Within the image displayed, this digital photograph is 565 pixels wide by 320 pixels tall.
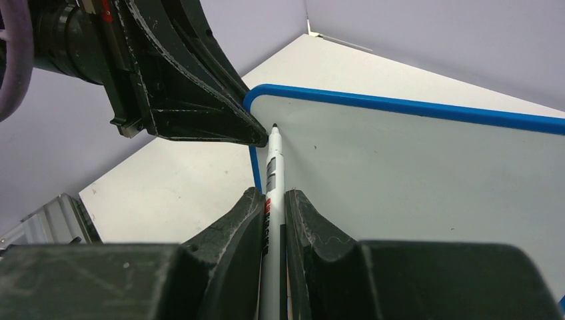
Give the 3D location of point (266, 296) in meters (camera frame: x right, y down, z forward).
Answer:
(-0.004, 0.044, 0.092)

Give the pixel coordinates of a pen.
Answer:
(273, 163)

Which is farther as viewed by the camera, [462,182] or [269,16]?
[269,16]

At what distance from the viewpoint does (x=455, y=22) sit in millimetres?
544

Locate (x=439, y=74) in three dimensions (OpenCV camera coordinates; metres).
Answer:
(0.354, -0.189, 0.638)

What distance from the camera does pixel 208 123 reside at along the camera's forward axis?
20.3 cm

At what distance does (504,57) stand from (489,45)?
3.4cm

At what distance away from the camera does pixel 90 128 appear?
587 mm

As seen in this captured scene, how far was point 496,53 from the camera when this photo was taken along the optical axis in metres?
0.526

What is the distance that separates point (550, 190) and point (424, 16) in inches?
22.29

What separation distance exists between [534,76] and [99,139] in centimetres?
84.5

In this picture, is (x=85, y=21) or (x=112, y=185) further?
(x=112, y=185)

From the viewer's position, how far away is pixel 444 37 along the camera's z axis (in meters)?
0.579

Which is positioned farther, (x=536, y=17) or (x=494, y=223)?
(x=536, y=17)

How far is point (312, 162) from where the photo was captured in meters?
0.195

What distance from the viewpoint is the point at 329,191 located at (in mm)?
202

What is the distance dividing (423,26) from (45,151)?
2.616ft

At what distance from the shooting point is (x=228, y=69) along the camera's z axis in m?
0.202
